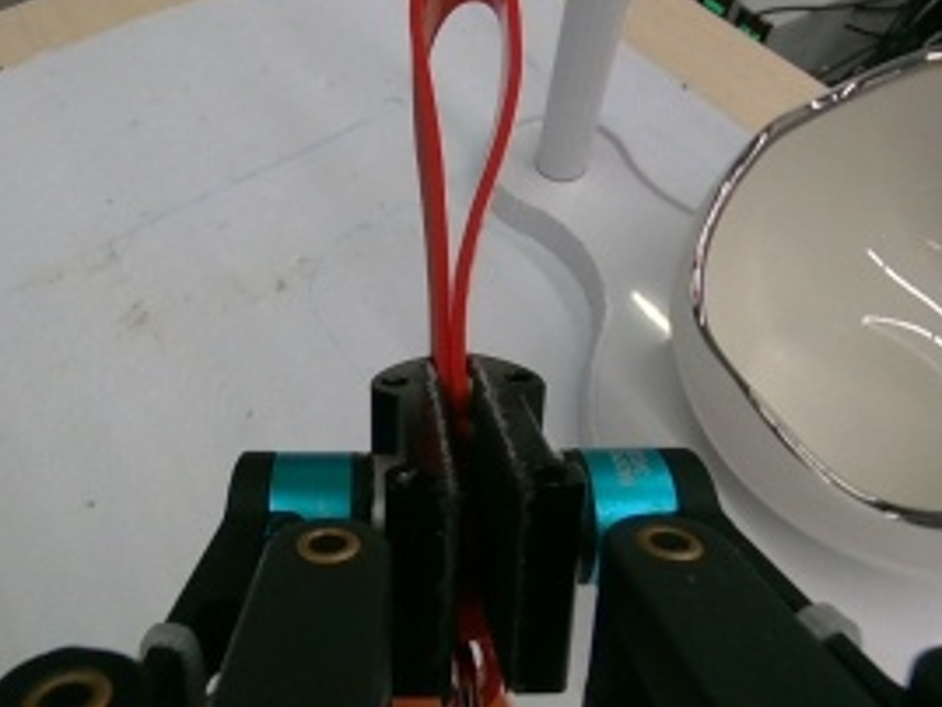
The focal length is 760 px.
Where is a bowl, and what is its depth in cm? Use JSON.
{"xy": [894, 309], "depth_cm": 23.6}
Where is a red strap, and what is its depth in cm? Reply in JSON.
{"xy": [449, 330], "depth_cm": 11.7}
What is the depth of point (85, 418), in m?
0.27
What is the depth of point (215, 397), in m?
0.27
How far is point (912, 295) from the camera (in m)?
0.23
